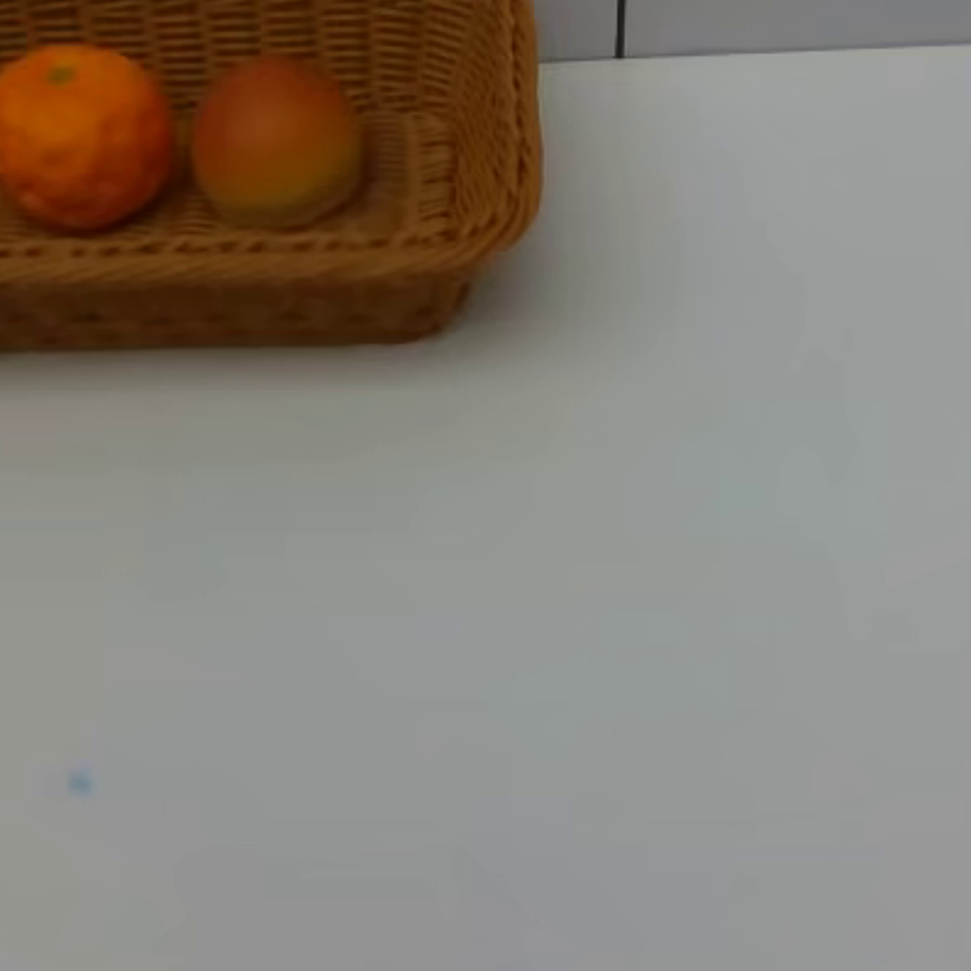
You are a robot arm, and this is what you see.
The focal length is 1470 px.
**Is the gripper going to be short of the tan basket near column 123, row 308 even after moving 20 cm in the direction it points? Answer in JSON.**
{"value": true}

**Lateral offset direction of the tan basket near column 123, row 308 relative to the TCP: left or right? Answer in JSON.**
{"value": "left"}

